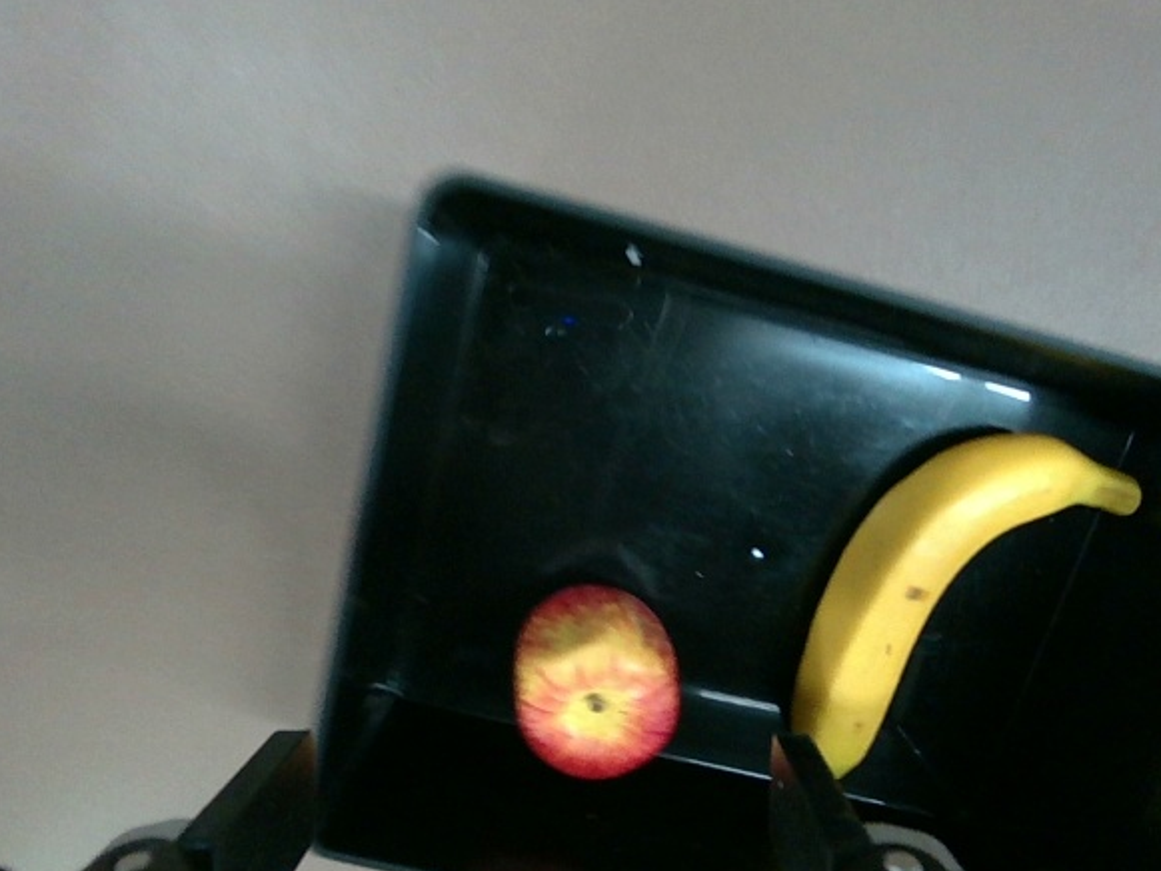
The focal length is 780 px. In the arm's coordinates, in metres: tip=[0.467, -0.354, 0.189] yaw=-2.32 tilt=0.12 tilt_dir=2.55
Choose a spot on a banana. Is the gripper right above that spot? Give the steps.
Banana: pixel (992, 484)
Spot straight below the gripper: (561, 533)
Gap right in the image ≈ 0.176 m
Gap up in the image ≈ 0.028 m
Image right, in the arm's axes = (cos(yaw), sin(yaw)) = (cos(-2.32), sin(-2.32)) = (-0.681, -0.732)
Image up, in the arm's axes = (-sin(yaw), cos(yaw)) = (0.732, -0.681)
Move = gap right × image right + gap up × image up = 0.176 × (-0.681, -0.732) + 0.028 × (0.732, -0.681) = (-0.099, -0.148) m
New position = tip + move = (0.467, -0.354) + (-0.099, -0.148) = (0.368, -0.502) m
Distance to move = √((-0.099)² + (-0.148)²) = 0.178 m
Lined up (within 0.02 m)? 0.178 ≥ 0.02, so no
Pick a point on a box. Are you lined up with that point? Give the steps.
Box: pixel (636, 406)
Spot straight below the gripper: (561, 533)
Gap right in the image ≈ 0.035 m
Gap up in the image ≈ 0.058 m
Image right, in the arm's axes = (cos(yaw), sin(yaw)) = (cos(-2.32), sin(-2.32)) = (-0.681, -0.732)
Image up, in the arm's axes = (-sin(yaw), cos(yaw)) = (0.732, -0.681)
Move = gap right × image right + gap up × image up = 0.035 × (-0.681, -0.732) + 0.058 × (0.732, -0.681) = (0.019, -0.065) m
New position = tip + move = (0.467, -0.354) + (0.019, -0.065) = (0.486, -0.419) m
Distance to move = √(0.019² + (-0.065)²) = 0.068 m
Lined up (within 0.02 m)? 0.068 ≥ 0.02, so no
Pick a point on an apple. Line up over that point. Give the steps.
Apple: pixel (596, 670)
Spot straight below the gripper: (561, 533)
Gap right in the image ≈ 0.014 m
Gap up in the image ≈ -0.036 m
Image right, in the arm's axes = (cos(yaw), sin(yaw)) = (cos(-2.32), sin(-2.32)) = (-0.681, -0.732)
Image up, in the arm's axes = (-sin(yaw), cos(yaw)) = (0.732, -0.681)
Move = gap right × image right + gap up × image up = 0.014 × (-0.681, -0.732) + (-0.036) × (0.732, -0.681) = (-0.036, 0.014) m
New position = tip + move = (0.467, -0.354) + (-0.036, 0.014) = (0.431, -0.340) m
Distance to move = √((-0.036)² + 0.014²) = 0.039 m
Lined up already (within 0.02 m)? 0.039 ≥ 0.02, so no
